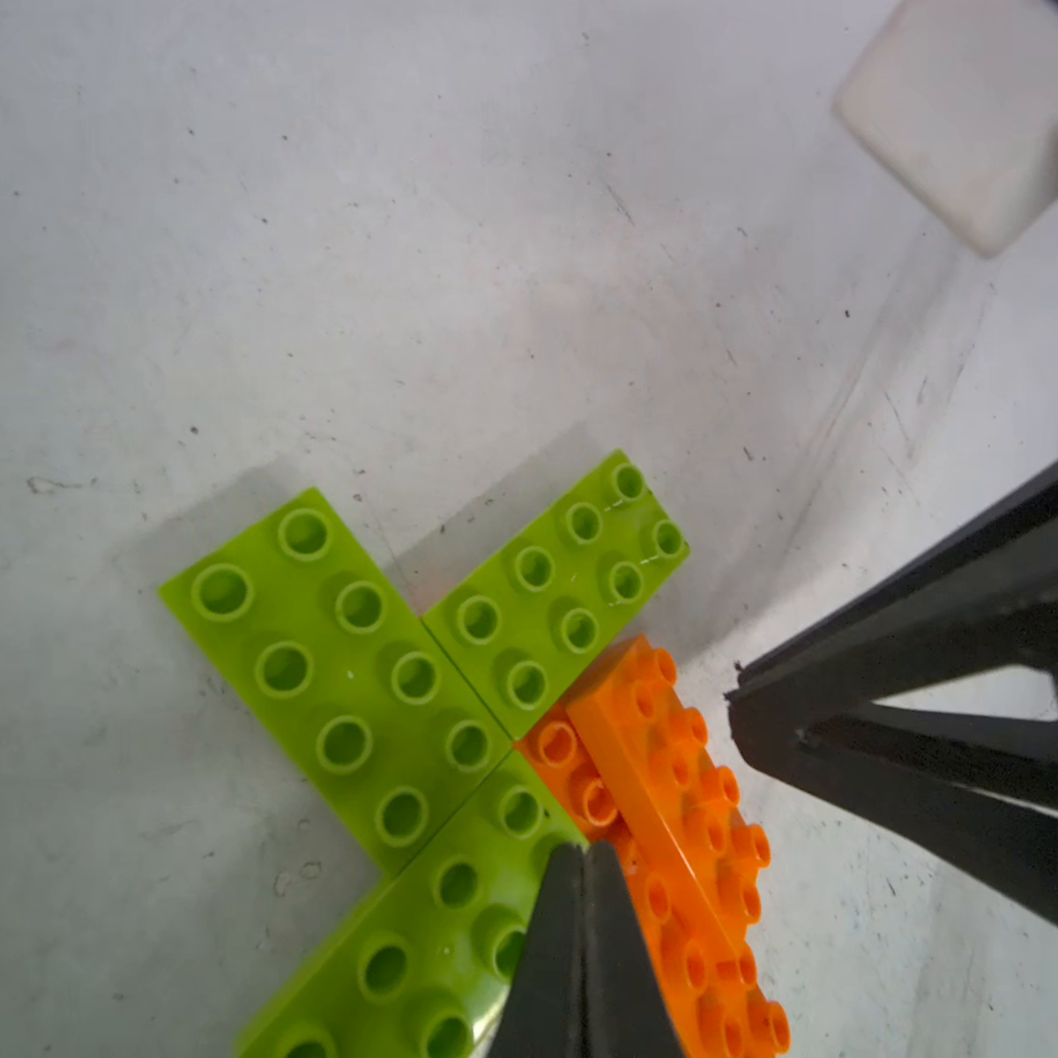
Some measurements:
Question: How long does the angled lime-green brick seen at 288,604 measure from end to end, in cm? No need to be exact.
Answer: 6cm.

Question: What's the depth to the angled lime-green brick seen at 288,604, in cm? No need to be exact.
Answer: 10cm.

